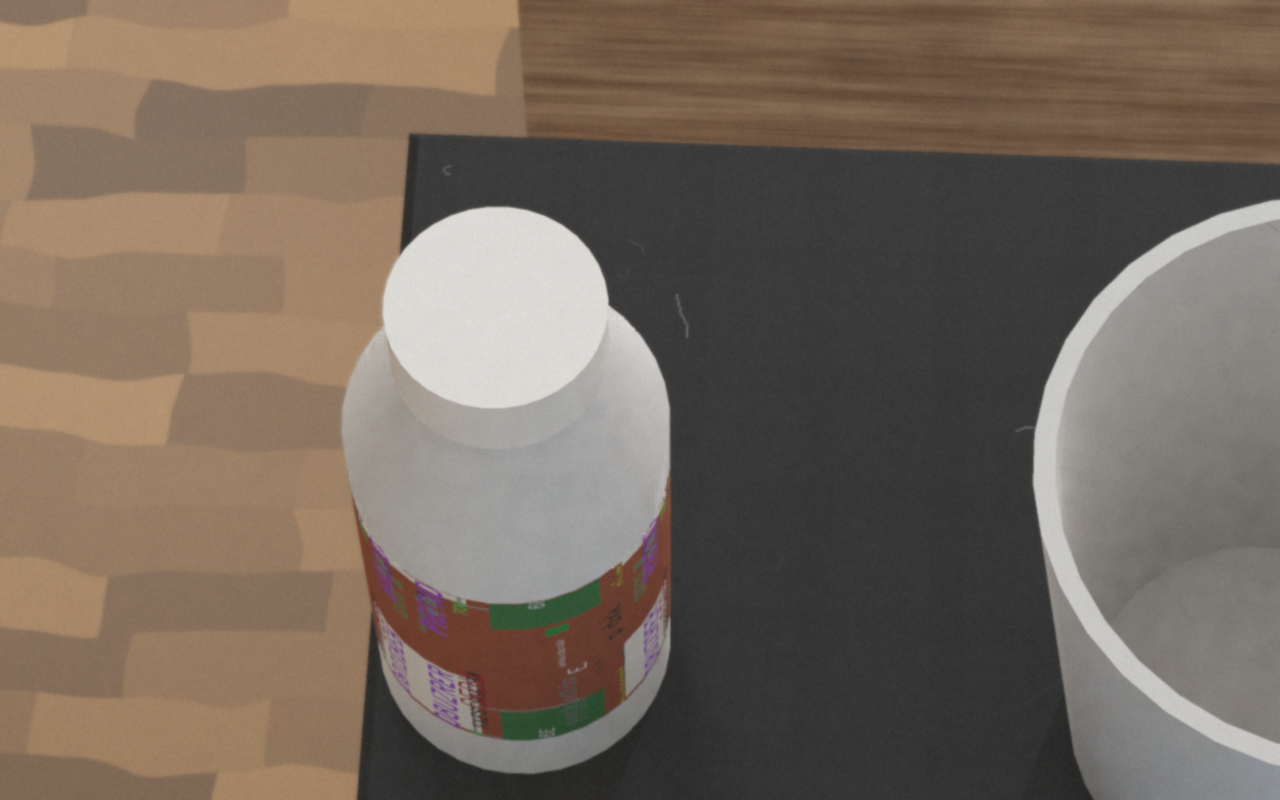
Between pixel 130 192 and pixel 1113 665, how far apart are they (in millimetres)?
1107

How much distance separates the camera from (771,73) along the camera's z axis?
117.1 cm

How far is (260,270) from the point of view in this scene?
159.1cm

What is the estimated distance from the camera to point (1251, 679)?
2.072 ft

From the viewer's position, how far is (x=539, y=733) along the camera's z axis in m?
0.61

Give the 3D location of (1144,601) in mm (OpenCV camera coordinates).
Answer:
(80, 32, 637)

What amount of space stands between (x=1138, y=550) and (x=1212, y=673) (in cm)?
2.4

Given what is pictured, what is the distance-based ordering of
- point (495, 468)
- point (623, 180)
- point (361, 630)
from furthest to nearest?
1. point (361, 630)
2. point (623, 180)
3. point (495, 468)

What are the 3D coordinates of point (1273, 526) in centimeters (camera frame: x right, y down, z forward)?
(10.0, 2.0, 63.6)

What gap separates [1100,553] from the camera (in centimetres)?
61.1

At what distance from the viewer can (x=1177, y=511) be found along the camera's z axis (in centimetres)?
62.5

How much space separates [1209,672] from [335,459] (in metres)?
0.95

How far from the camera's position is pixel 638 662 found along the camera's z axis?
61.1cm

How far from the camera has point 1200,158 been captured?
120.6cm

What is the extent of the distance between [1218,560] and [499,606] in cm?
13.4

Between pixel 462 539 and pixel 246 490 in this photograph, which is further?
pixel 246 490

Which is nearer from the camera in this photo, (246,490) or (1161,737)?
(1161,737)
